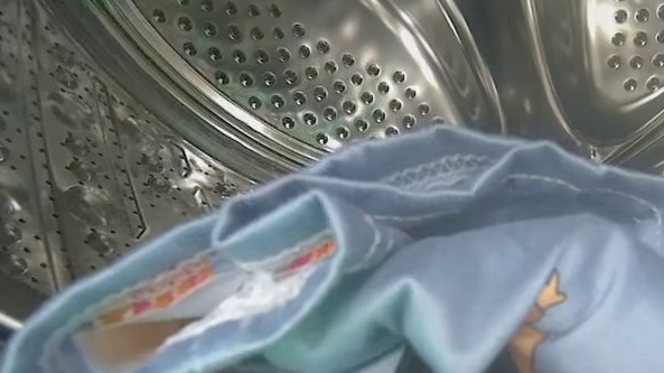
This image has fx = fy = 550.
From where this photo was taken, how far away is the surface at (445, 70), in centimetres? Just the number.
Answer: 40.0
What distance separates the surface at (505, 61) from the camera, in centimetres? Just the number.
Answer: 38.0
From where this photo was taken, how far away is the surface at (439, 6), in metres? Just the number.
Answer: 0.384
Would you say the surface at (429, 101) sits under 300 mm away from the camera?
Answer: Nope
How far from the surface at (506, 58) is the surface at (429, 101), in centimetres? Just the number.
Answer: 6.4
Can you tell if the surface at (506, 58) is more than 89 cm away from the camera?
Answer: Nope
